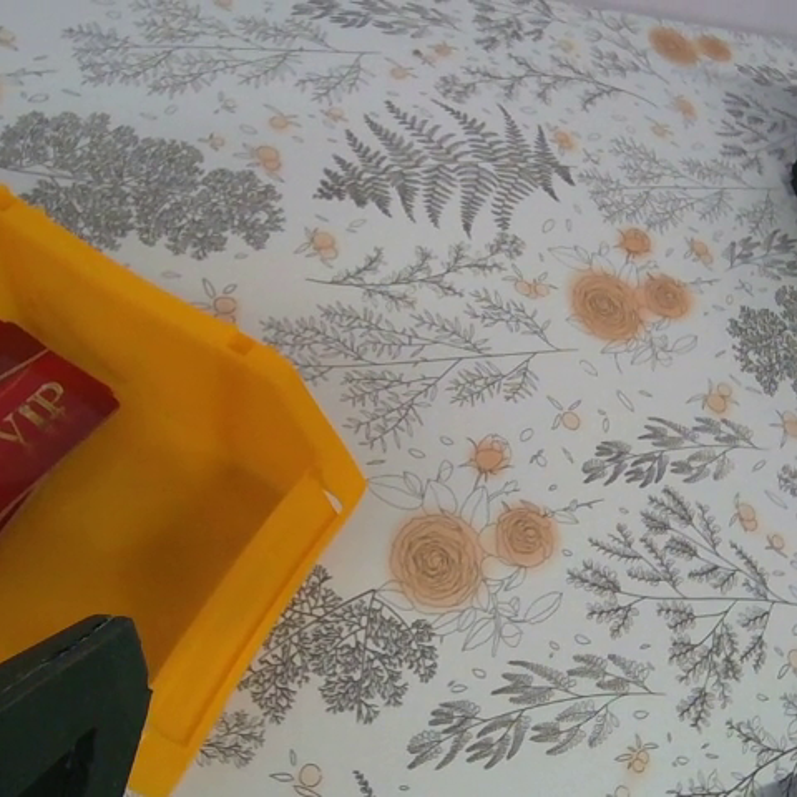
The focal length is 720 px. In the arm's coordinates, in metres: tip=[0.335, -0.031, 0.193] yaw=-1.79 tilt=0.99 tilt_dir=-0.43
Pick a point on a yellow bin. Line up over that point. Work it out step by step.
Yellow bin: at (173, 530)
Going straight down, the gripper lands at: (321, 749)
Offset right in the image ≈ -0.063 m
Offset up in the image ≈ 0.072 m
Image right, in the arm's axes = (cos(yaw), sin(yaw)) = (cos(-1.79), sin(-1.79)) = (-0.217, -0.976)
Image up, in the arm's axes = (-sin(yaw), cos(yaw)) = (0.976, -0.217)
Move = offset right × image right + offset up × image up = -0.063 × (-0.217, -0.976) + 0.072 × (0.976, -0.217) = (0.084, 0.046) m
Goal = tip + move = (0.335, -0.031) + (0.084, 0.046) = (0.419, 0.015) m
Length of the move = √(0.084² + 0.046²) = 0.096 m
Lined up before moving (within 0.02 m)? 0.096 ≥ 0.02, so no
